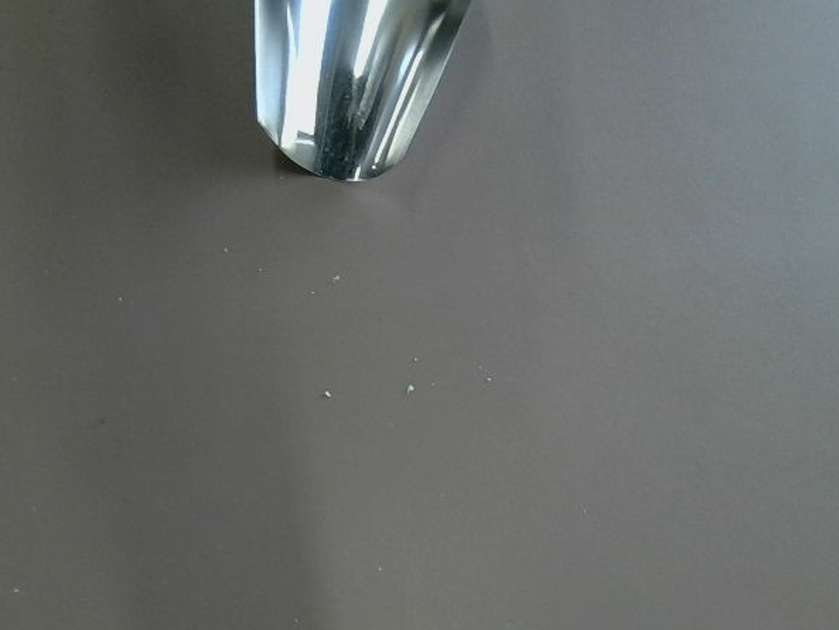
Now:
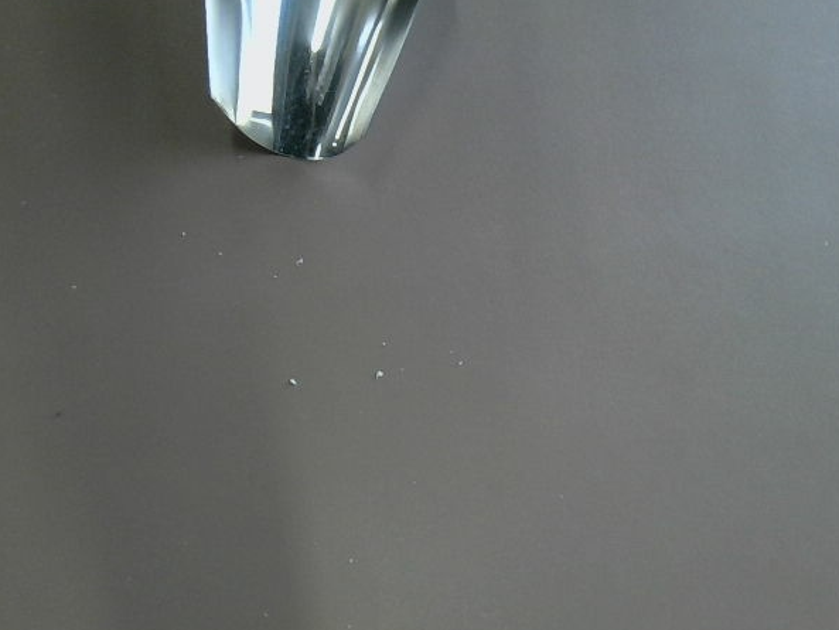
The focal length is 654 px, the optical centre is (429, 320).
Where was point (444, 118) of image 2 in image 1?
[478, 143]
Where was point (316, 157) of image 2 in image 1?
[355, 179]
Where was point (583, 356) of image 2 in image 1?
[608, 374]
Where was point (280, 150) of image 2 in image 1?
[320, 172]
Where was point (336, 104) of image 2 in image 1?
[375, 128]
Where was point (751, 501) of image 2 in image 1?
[771, 520]
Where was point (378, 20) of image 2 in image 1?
[418, 49]
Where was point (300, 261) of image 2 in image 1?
[336, 278]
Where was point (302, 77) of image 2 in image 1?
[342, 102]
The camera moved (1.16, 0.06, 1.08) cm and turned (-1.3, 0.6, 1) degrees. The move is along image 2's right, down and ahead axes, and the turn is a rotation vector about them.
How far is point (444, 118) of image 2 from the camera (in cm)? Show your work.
Same point in image 1: (478, 143)
Lens distortion: small
With the camera's turn undone = (478, 143) rotated by (1.3, -0.6, -1) degrees = (468, 126)
Shift in x = 468 - 444 = 24 px
Pixels from centre = 468 - 429 = 39 px
Depth = (focal length · move right - pixels from centre · move ahead) / shift = (654 · 1.16 - 39 · 1.08) / 24 = (758.64 - 42.12) / 24 = 716.52 / 24 = 29.9 cm
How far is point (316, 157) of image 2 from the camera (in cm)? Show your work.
Same point in image 1: (355, 179)
Lens distortion: small
With the camera's turn undone = (355, 179) rotated by (1.3, -0.6, -1) degrees = (345, 165)
Shift in x = 345 - 316 = 29 px
Pixels from centre = 345 - 429 = -84 px
Depth = (focal length · move right - pixels from centre · move ahead) / shift = (654 · 1.16 - (-84) · 1.08) / 29 = (758.64 - (-90.72)) / 29 = 849.36 / 29 = 29.3 cm
